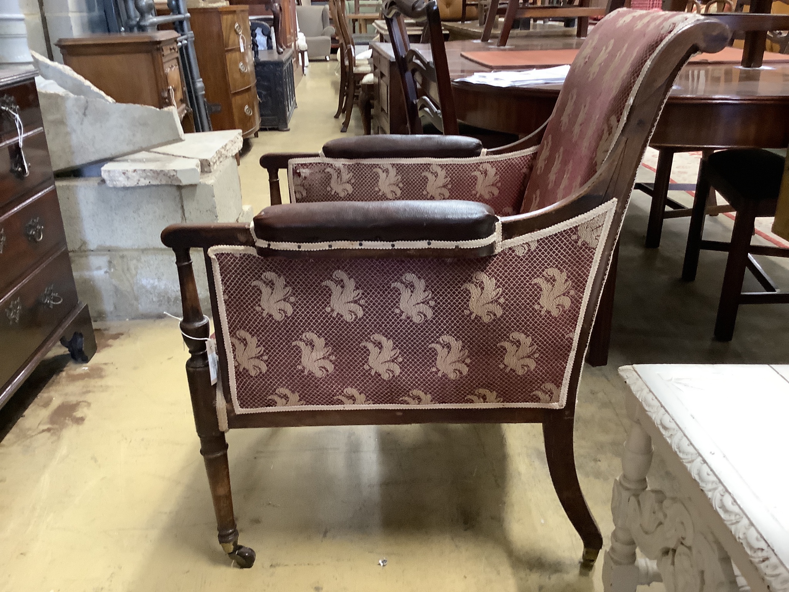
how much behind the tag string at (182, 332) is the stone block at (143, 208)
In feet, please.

3 feet

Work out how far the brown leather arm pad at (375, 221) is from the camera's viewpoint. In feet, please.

4 feet

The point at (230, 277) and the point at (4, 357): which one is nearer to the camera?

the point at (230, 277)

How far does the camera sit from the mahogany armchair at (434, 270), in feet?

4 feet

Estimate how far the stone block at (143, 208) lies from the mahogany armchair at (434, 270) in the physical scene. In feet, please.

4 feet

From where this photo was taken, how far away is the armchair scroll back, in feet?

4 feet

